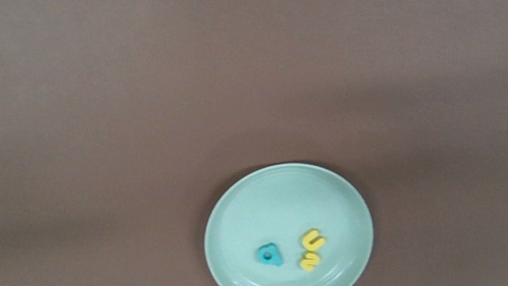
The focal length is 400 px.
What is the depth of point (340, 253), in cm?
49.8
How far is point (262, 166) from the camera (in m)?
0.462
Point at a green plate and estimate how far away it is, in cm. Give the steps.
Position in the image: (281, 201)
Endpoints: (205, 239), (372, 239)
Size in the image = 372 - 205 = 167 px
Physical size ≈ 19.7 cm
Depth = focal length × physical size / size in the image = 400 × 19.7 / 167 = 47.2 cm
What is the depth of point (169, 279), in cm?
50.3
